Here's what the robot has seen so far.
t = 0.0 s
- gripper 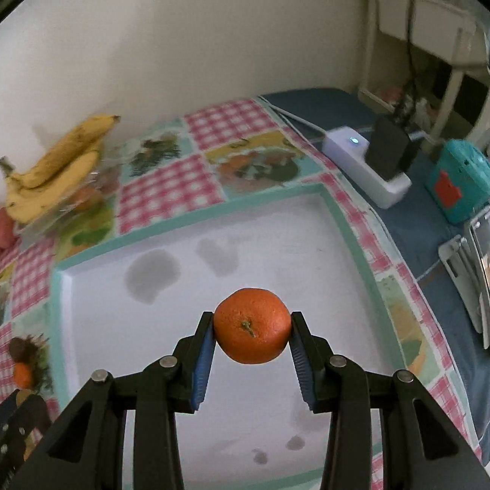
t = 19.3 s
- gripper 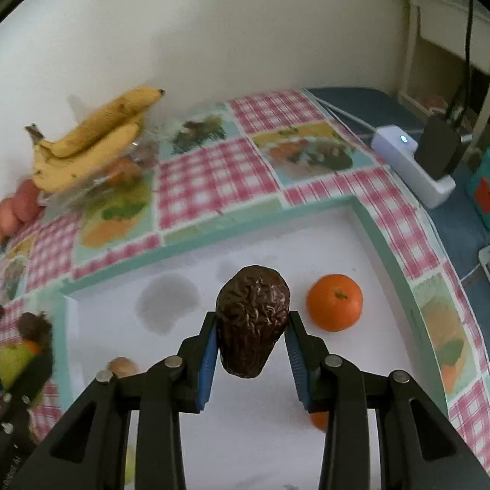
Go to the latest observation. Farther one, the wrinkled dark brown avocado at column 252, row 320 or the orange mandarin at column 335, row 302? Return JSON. {"answer": "orange mandarin"}
